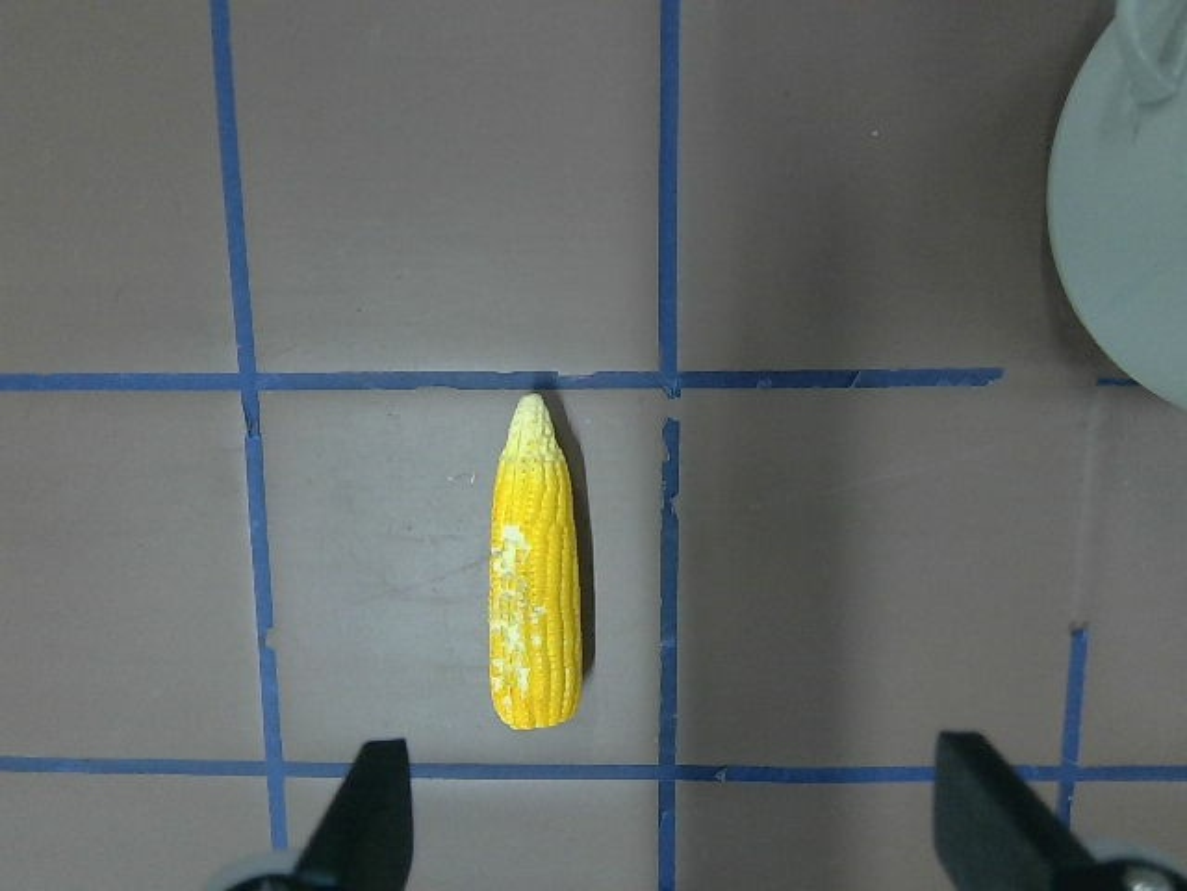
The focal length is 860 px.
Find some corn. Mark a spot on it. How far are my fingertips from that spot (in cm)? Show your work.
Where the fingertips would meet: pixel (665, 757), depth ≈ 16.0 cm
Corn: pixel (533, 533), depth ≈ 45.4 cm
Ahead = object depth − fingertip depth = 45.4 − 16.0 = 29.4 cm
Right of the fingertips ≈ -4.7 cm
Down from the fingertips ≈ -1.3 cm
Straight-line distance = √(ahead² + right² + down²) = √(29.4² + (-4.7)² + (-1.3)²) = 29.8 cm
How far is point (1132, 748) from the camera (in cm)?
51.0
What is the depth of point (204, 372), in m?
0.486
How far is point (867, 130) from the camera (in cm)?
45.4
